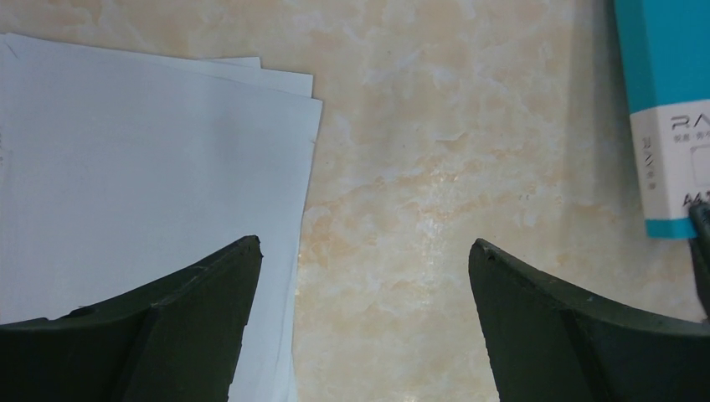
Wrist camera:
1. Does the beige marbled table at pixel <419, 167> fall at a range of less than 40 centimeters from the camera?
yes
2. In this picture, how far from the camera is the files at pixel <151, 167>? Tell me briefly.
Maybe 26.8 centimeters.
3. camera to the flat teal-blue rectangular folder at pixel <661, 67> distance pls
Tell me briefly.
The flat teal-blue rectangular folder at pixel <661, 67> sits about 24.6 centimeters away.
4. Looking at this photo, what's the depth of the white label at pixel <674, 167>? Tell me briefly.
Estimated at 25.1 centimeters.
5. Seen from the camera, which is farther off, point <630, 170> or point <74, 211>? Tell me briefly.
Point <630, 170> lies farther out.
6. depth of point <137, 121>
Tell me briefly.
Maybe 26.1 centimeters.
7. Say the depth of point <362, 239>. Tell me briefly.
The depth is 30.4 centimeters.
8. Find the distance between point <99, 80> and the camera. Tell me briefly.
Close to 25.2 centimeters.
